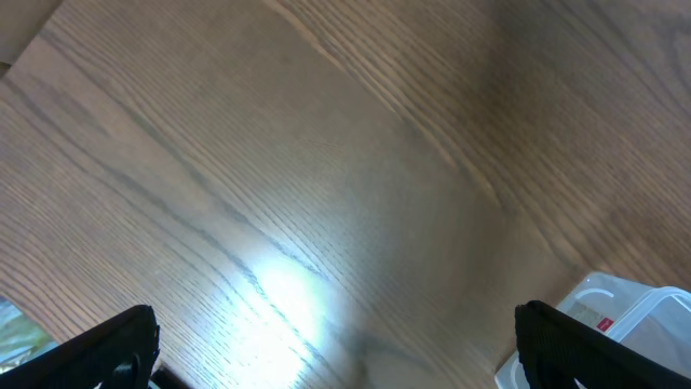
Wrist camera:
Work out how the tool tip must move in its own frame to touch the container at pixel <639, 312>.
9.2 inches right, then 5.3 inches down, then 5.4 inches forward
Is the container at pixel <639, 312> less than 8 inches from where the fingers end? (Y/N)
N
